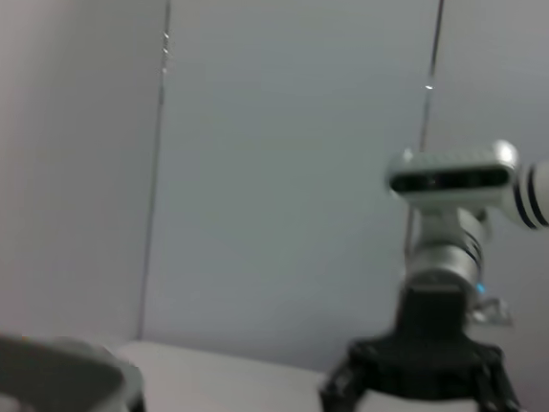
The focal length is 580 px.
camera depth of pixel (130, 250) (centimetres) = 84.5
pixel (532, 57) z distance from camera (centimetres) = 81.1
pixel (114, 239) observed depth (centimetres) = 79.2
